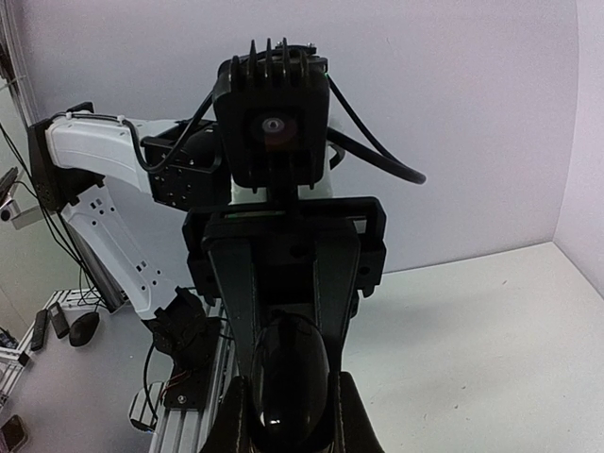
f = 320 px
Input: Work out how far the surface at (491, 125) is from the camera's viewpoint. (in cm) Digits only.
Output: 49.0
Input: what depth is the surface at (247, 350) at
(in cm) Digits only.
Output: 11.3
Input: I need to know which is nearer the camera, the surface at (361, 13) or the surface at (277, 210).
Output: surface at (277, 210)
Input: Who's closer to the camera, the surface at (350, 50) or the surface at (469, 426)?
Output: surface at (469, 426)
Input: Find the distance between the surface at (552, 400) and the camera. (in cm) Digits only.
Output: 32.2
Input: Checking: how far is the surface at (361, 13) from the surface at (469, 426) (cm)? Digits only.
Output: 60.9
